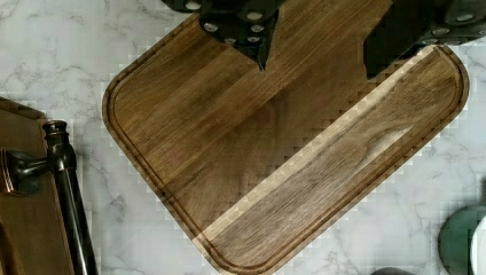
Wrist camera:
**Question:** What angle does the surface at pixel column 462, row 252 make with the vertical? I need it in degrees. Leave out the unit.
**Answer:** 1

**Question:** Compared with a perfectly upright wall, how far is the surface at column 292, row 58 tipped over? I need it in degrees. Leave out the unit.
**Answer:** 88

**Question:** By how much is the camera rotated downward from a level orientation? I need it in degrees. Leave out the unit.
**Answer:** 83

